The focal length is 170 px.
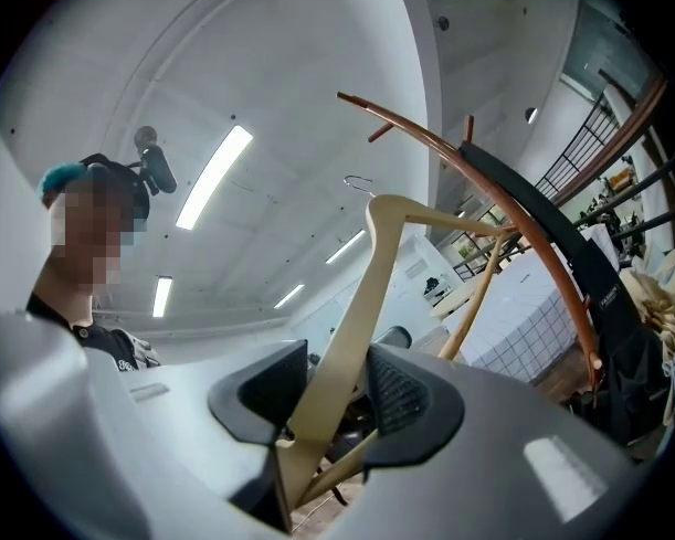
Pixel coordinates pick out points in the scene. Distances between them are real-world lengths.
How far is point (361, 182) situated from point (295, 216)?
1.62 meters

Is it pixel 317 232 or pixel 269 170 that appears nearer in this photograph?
pixel 269 170

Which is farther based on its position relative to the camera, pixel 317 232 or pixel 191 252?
pixel 317 232

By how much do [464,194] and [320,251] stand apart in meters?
5.13

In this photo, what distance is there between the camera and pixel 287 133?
1.79m

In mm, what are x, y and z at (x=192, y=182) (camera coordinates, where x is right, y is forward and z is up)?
(-1924, 1623, 1134)

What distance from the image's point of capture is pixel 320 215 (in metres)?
3.68

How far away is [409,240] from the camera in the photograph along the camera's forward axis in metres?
4.48

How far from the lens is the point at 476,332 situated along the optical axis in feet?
2.41

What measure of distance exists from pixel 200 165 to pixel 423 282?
17.498ft

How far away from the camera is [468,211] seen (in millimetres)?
4516

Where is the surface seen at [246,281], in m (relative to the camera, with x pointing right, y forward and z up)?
(-2.496, 4.266, -0.321)

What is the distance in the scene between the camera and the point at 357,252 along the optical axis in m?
4.94

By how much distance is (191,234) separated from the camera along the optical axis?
7.330 ft

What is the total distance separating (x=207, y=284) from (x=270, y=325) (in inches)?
97.87

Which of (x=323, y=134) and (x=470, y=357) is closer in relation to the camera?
(x=470, y=357)

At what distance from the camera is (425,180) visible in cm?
193.7
